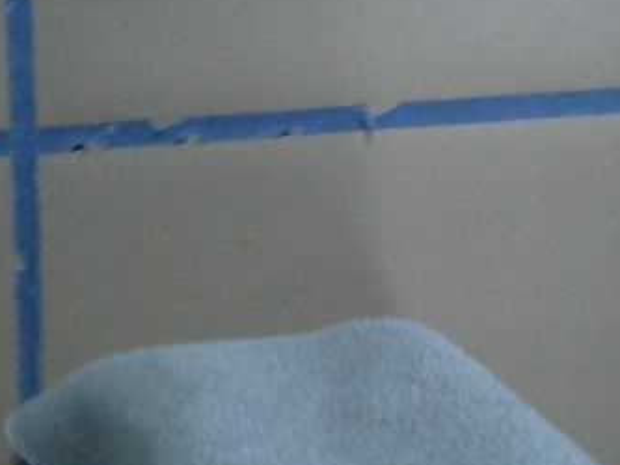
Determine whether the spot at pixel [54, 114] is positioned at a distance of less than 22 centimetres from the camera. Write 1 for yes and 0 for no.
0
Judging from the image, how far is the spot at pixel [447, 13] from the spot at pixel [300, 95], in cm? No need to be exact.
6 centimetres
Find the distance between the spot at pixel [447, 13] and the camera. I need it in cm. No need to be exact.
32 centimetres
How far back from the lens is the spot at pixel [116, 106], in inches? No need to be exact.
13 inches
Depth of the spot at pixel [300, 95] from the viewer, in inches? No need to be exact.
13 inches
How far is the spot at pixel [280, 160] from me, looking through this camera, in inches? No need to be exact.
13 inches
